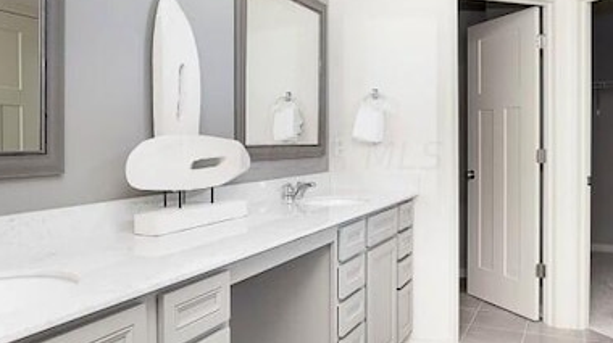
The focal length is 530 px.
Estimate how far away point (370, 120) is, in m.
3.004
